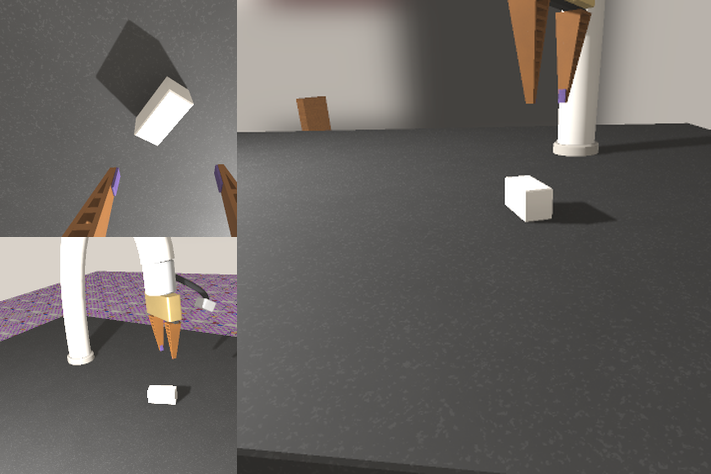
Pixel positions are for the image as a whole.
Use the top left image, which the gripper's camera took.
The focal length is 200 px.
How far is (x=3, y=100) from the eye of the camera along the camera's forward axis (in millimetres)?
266

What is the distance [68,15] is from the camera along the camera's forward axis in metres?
0.199

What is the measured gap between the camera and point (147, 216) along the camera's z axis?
37.4cm

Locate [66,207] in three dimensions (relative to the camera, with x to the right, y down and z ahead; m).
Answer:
(-0.076, 0.146, 0.375)

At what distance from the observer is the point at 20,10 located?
8.05 inches

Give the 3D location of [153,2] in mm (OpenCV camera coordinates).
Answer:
(34, -110, 177)

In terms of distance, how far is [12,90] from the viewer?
25.6cm

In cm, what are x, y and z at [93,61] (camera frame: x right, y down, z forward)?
(-2.3, -6.1, 22.1)

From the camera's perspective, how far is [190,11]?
17.4 cm

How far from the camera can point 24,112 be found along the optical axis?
0.891ft

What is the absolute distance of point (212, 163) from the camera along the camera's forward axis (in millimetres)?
282

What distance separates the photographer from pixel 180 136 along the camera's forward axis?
10.28 inches
